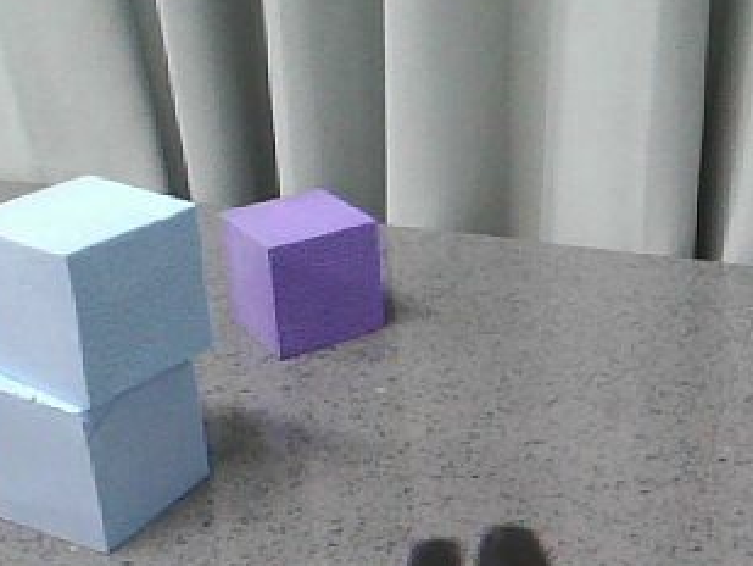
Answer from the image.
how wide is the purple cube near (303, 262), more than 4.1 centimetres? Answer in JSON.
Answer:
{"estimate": true}
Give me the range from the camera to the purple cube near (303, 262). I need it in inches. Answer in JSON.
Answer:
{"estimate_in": 22.7}
